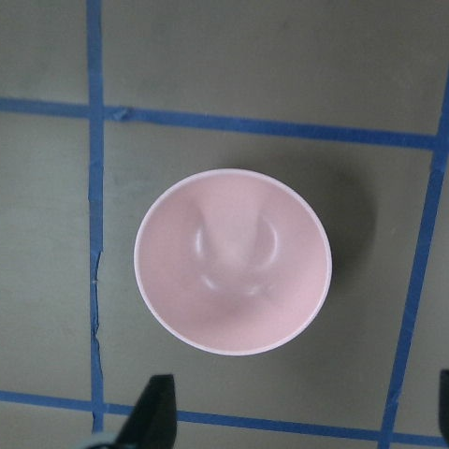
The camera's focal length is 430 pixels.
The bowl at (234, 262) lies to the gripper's left.
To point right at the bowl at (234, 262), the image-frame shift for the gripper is up.
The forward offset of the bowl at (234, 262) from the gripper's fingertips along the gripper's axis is 15.8 centimetres.
